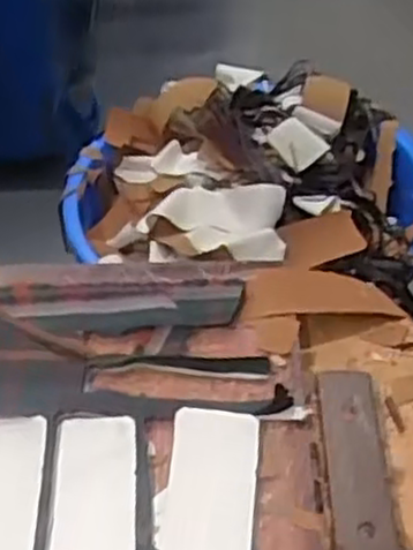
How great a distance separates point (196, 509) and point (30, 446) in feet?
0.378

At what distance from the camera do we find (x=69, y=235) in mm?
1309

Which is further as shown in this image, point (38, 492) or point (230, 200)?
point (230, 200)

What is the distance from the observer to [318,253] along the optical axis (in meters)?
1.166

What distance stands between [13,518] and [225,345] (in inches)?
7.61

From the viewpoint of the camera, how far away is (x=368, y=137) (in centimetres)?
135.0

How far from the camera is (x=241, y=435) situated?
1.791 feet

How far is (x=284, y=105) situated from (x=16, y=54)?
71.4cm

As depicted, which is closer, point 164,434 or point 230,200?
point 164,434

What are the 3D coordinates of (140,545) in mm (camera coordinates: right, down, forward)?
(-40, 163, 499)

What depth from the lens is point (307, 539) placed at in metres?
0.508

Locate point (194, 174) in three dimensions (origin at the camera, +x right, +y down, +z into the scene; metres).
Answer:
(-0.020, -0.145, 1.260)

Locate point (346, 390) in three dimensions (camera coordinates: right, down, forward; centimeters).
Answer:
(9.7, 8.1, 59.9)

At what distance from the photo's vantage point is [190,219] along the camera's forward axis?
4.023 feet

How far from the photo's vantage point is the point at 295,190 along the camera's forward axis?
1.202m

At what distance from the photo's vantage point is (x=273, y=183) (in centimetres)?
119.7

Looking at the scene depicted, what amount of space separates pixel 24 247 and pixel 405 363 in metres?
1.731

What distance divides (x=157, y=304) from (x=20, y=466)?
0.158 meters

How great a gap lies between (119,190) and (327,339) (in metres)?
0.741

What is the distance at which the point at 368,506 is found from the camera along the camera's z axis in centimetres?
53.6
